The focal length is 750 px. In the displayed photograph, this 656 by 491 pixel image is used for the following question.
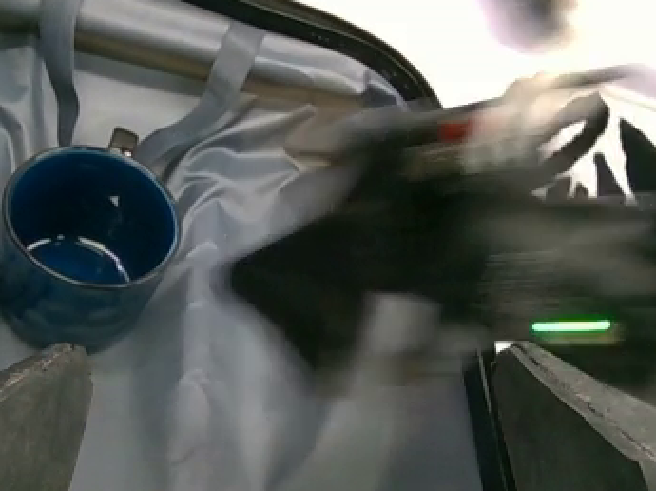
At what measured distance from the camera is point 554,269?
216 mm

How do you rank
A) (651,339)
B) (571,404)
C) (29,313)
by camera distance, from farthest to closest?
(29,313) → (651,339) → (571,404)

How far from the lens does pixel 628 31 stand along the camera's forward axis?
0.849 m

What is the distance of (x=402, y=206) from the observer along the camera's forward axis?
226 millimetres

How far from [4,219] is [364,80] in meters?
0.265

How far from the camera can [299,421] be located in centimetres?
43.4

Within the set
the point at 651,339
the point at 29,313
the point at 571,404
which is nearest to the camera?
the point at 571,404

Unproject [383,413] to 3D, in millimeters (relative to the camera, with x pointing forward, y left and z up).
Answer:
(425, -32, -97)

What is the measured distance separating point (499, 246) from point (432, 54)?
1.941ft

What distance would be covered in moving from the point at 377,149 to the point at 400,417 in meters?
0.237

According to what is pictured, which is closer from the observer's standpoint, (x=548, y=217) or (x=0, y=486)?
(x=0, y=486)

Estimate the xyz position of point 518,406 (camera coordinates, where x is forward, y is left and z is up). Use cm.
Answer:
(13.8, -3.5, -3.0)

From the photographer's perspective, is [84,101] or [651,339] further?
[84,101]

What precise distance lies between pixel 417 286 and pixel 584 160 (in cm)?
54.8

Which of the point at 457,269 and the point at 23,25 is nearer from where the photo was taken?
the point at 457,269

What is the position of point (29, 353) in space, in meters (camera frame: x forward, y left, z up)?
(0.406, 0.165, -0.059)

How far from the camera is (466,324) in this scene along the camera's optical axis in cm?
23.3

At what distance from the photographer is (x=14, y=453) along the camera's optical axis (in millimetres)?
114

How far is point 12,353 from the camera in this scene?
1.312 ft

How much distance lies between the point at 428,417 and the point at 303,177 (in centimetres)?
21.9

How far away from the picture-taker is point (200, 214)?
19.18 inches

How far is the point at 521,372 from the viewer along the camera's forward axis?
13.6 centimetres

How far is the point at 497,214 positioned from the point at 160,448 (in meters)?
0.252
